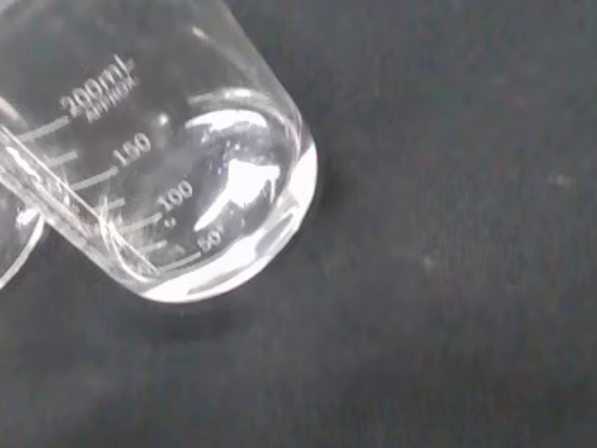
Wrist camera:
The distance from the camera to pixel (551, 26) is 26.0 centimeters.
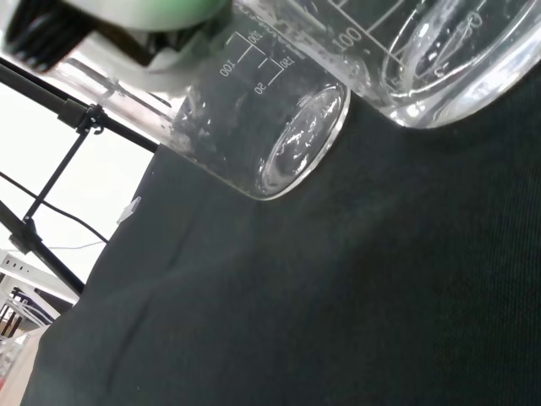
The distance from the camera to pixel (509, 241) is 9.8 centimeters.
